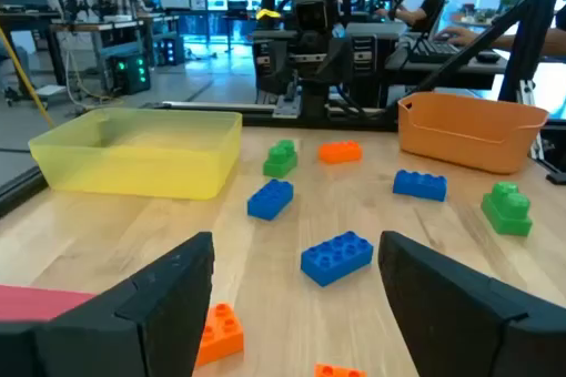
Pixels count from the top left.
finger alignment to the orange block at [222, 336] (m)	left 0.039, down 0.124
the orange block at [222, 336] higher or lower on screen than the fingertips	lower
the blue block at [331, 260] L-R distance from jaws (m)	right 0.050
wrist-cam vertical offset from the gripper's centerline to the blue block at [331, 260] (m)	down 0.112
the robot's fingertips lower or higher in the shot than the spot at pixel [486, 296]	higher
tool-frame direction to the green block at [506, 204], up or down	down
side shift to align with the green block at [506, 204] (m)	right 0.253
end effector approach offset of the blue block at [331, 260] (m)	0.188
